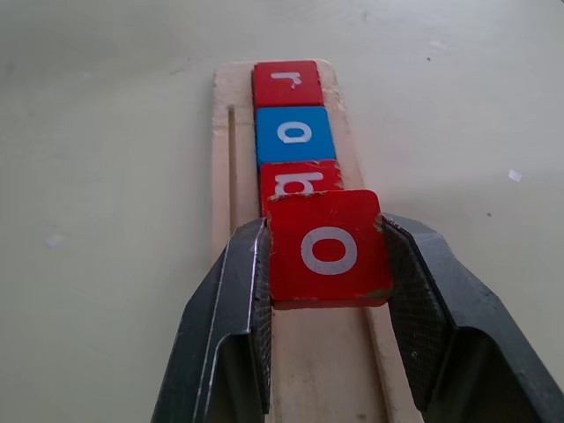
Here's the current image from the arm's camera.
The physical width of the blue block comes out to 32mm.
